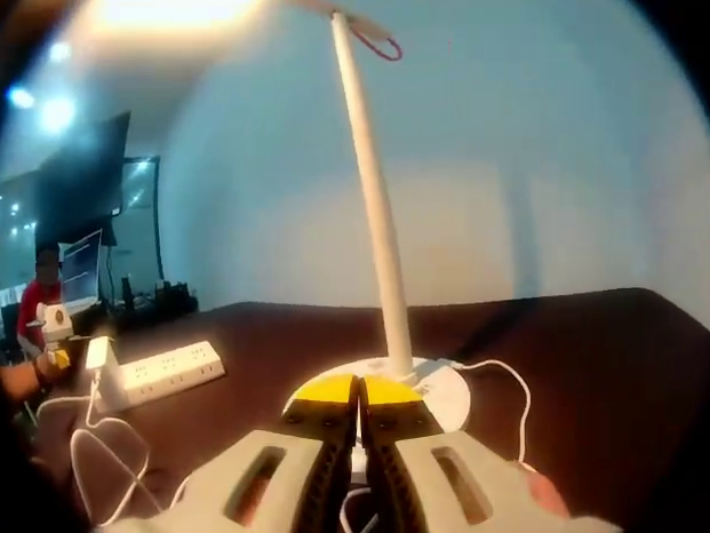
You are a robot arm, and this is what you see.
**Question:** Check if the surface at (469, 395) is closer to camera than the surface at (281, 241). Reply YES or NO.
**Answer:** YES.

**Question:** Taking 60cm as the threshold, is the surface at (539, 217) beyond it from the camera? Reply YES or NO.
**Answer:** NO.

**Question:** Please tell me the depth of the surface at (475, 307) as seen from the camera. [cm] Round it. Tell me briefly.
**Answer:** Depth: 38cm.

